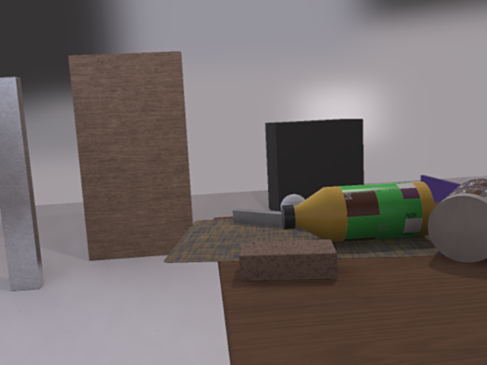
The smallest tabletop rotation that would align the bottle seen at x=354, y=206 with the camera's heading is 87°.
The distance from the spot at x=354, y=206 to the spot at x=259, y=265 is 154 millimetres.
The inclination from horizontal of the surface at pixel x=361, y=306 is 0°.
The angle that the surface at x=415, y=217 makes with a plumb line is 5°.
